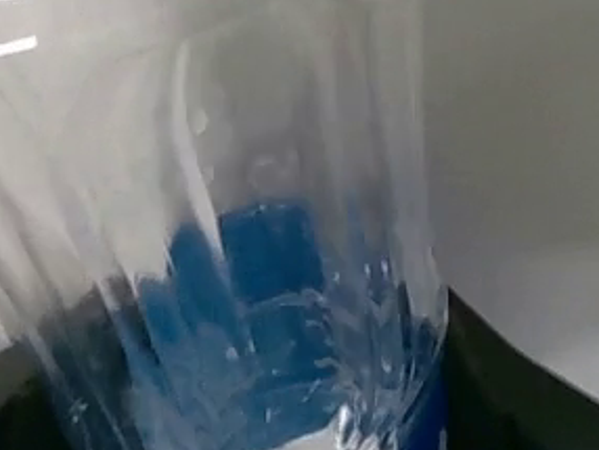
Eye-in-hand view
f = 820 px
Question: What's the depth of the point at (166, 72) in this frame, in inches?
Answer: 5.7 in

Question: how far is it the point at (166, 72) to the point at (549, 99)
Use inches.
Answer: 2.6 in

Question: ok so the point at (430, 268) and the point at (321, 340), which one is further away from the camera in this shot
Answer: the point at (430, 268)

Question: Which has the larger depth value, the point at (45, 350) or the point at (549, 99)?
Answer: the point at (549, 99)

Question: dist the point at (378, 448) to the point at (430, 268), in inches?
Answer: 2.8 in

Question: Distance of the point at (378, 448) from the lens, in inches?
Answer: 4.2 in

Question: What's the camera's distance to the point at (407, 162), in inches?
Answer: 6.0 in

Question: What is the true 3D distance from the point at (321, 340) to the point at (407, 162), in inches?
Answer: 2.2 in

